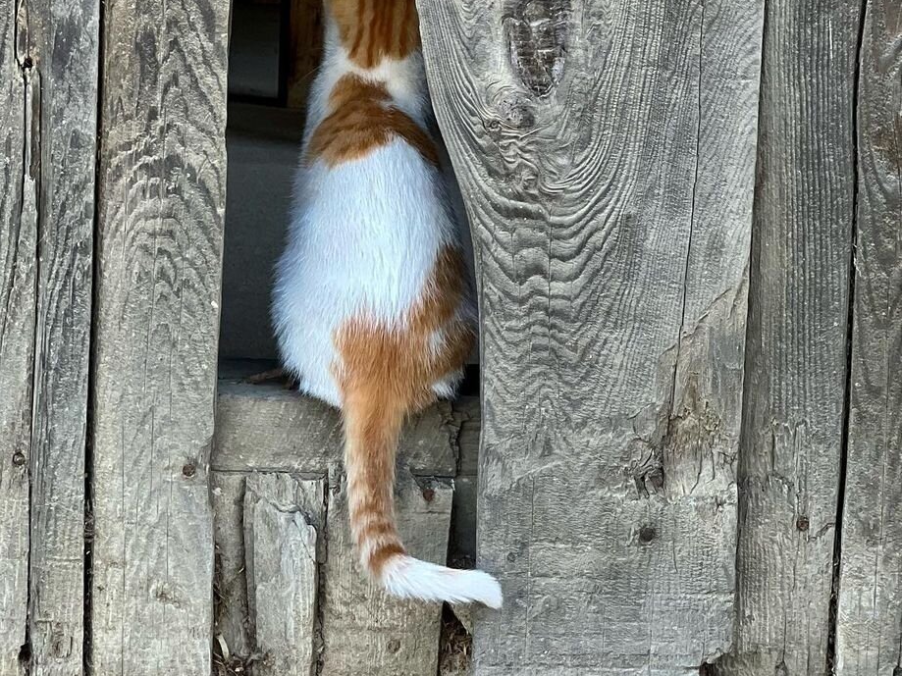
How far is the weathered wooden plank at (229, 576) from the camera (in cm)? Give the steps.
Opposite edges: (226, 473), (233, 657)
Actual size ≈ 37.7 cm
Size in the image = √((233 - 226)² + (657 - 473)²) = 184 px
Focal length ≈ 1670 px
Depth = focal length × actual size / size in the image = 1670 × 37.7 / 184 = 342.2 cm
